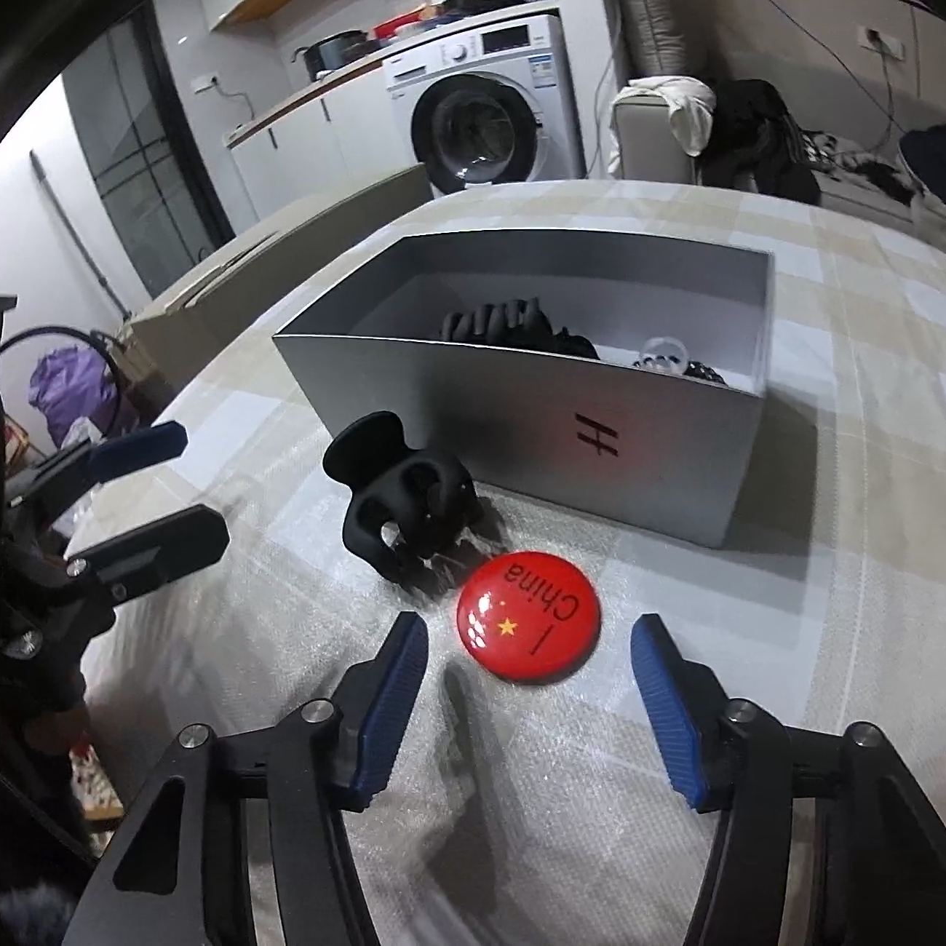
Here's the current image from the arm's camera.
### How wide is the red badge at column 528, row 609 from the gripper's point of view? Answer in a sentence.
That'd be about 4.4 cm.

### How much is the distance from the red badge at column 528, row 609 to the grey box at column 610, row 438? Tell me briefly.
About 5.5 cm, straight-line.

